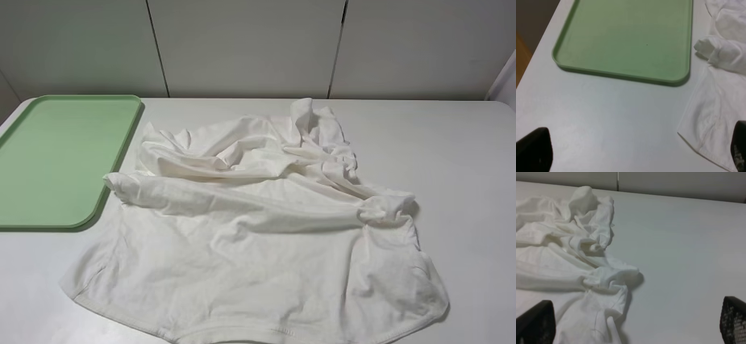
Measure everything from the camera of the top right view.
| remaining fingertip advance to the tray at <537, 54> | 28 cm |
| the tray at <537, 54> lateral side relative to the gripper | left |
